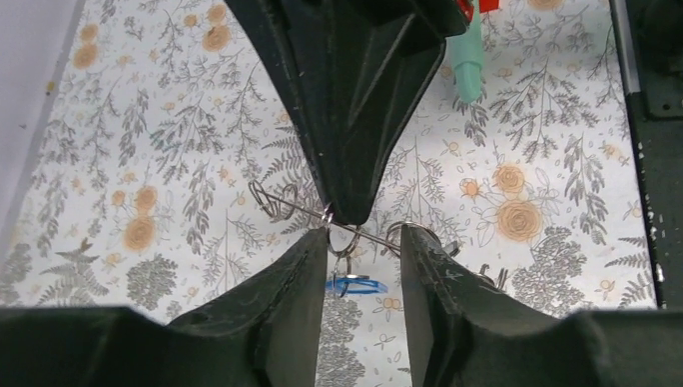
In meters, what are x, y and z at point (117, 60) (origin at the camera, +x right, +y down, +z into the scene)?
(-0.305, -0.182, 0.599)

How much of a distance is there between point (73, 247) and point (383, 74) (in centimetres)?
50.5

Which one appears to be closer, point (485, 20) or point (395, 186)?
point (395, 186)

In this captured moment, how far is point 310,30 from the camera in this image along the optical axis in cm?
12.7

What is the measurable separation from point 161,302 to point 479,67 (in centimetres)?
41.3

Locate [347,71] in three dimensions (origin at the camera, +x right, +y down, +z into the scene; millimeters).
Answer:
(2, -41, 143)

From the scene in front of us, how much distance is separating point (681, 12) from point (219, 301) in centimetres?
45.5

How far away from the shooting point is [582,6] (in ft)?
1.449

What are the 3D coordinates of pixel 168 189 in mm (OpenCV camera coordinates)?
(-200, -5, 513)

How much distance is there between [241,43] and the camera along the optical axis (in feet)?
1.803

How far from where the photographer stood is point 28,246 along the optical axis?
54.2cm

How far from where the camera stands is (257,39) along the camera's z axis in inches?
5.60

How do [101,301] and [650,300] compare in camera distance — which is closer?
[650,300]

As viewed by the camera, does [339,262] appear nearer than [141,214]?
Yes

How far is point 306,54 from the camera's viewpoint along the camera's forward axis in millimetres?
133

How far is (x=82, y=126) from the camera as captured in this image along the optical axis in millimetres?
579

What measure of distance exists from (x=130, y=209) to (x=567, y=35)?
529 mm

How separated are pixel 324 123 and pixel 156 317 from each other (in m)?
0.407

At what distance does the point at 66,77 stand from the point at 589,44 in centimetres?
66.9

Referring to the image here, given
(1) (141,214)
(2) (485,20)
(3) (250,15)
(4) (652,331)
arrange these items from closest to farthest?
1. (4) (652,331)
2. (3) (250,15)
3. (2) (485,20)
4. (1) (141,214)

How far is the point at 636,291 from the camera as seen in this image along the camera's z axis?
0.352 metres

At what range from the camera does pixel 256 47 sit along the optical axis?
145 millimetres

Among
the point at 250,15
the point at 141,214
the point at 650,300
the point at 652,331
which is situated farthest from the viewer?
the point at 141,214
